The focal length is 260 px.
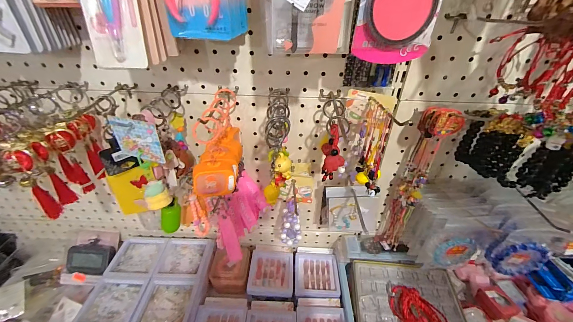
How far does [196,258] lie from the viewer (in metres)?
0.52

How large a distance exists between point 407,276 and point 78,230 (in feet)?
2.28

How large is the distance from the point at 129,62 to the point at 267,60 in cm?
16.8

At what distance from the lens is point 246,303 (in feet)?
1.61

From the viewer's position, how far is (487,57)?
1.116 feet

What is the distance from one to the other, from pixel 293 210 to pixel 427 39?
304 millimetres

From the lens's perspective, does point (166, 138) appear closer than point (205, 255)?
Yes

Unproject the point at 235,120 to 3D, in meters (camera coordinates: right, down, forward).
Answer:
(-0.080, -0.063, 0.406)

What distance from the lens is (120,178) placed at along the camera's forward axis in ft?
1.25

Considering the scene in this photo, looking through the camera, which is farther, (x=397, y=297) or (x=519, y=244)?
(x=397, y=297)

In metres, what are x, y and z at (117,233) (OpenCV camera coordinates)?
(-0.367, 0.157, 0.561)

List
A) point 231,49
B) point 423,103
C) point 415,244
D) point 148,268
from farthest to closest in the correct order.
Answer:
point 148,268 > point 415,244 > point 423,103 > point 231,49

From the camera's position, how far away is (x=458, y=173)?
1.500 ft

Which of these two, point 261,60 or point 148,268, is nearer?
point 261,60

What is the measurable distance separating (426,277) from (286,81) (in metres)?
0.45

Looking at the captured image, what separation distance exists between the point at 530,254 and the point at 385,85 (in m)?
0.33

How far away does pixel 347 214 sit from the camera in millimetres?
449

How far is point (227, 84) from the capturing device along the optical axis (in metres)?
0.37

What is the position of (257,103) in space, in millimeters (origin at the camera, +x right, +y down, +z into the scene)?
(-45, -87, 390)

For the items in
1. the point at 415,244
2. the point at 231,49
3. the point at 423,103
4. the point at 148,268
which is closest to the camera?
the point at 231,49

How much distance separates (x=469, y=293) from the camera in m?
0.55

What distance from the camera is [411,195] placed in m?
0.42

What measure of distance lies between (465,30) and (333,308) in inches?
19.23
